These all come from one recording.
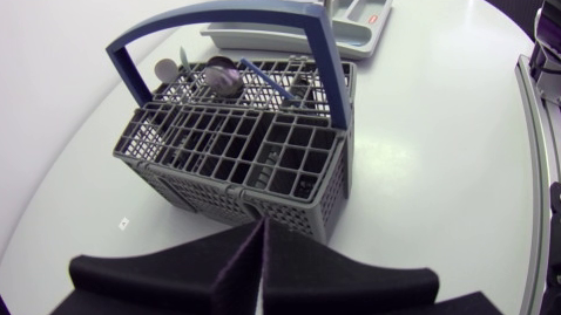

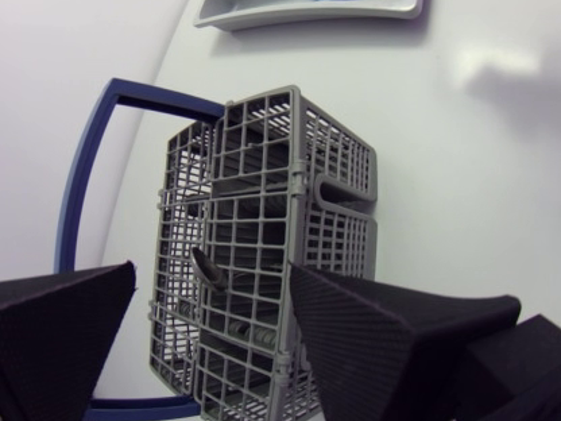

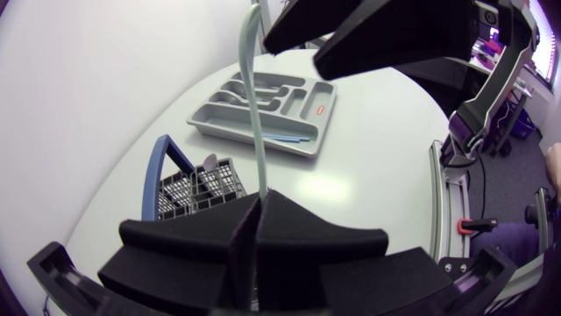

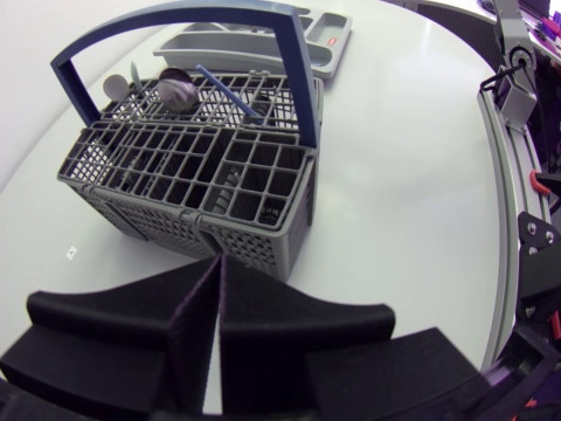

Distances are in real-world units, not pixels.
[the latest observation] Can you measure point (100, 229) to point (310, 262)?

26.3 cm

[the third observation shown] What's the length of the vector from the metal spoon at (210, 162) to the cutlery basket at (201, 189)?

4.7 cm

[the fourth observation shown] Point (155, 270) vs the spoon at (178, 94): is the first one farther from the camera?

yes

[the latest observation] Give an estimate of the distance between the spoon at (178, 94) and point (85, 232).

24.8 cm

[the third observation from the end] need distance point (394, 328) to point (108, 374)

79.4 cm

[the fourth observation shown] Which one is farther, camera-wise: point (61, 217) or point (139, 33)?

point (139, 33)

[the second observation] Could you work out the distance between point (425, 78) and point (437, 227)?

12.5 cm

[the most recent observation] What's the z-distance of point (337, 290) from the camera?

23.9 cm

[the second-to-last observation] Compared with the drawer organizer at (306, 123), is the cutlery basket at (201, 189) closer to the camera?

yes

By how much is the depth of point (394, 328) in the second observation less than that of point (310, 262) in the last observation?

20.6 cm

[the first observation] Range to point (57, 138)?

49.1 cm

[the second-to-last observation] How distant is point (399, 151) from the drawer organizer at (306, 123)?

23.8 cm

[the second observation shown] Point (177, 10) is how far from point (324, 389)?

78.4 cm

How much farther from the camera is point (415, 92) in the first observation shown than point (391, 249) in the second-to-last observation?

8.7 cm

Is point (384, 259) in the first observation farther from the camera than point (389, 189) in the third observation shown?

no

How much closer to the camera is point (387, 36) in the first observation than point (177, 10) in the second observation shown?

14.5 cm

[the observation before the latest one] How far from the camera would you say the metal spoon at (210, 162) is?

29.0 cm

